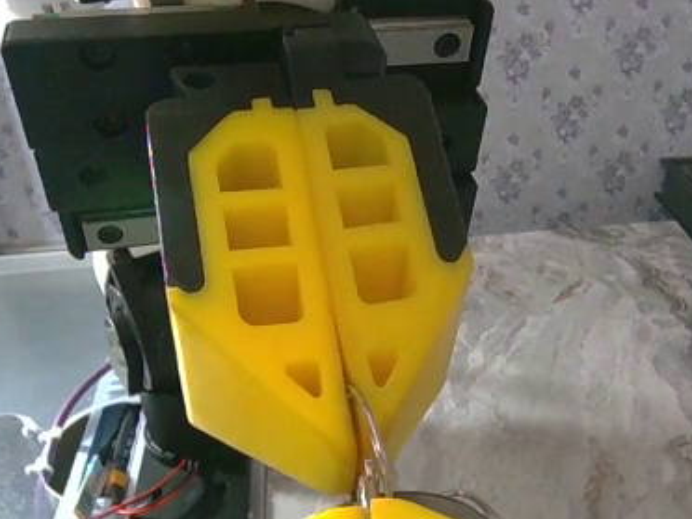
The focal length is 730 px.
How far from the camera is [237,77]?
13.8cm

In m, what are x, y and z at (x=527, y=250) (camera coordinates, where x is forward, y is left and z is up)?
(0.697, -0.175, 0.009)

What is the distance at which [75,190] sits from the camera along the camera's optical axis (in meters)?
0.158

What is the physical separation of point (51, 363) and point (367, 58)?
0.516m

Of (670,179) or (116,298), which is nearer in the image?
(116,298)

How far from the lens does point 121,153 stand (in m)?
0.154

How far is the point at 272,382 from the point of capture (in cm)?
10.8

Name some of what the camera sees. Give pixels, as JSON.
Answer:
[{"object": "keyring", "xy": [367, 443]}]

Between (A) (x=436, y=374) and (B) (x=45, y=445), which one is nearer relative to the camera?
(A) (x=436, y=374)

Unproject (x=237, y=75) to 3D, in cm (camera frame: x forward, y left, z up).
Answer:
(13.8, 2.1, 3.5)

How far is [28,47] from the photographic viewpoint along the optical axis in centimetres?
13.3

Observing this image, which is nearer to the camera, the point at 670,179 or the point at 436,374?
the point at 436,374

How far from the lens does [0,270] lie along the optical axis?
71.9cm

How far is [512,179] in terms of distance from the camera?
30.10 inches

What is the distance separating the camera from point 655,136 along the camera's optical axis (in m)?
0.755

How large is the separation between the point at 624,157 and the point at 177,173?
28.47 inches

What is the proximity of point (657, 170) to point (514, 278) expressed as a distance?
245mm

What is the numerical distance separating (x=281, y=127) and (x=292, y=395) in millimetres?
48
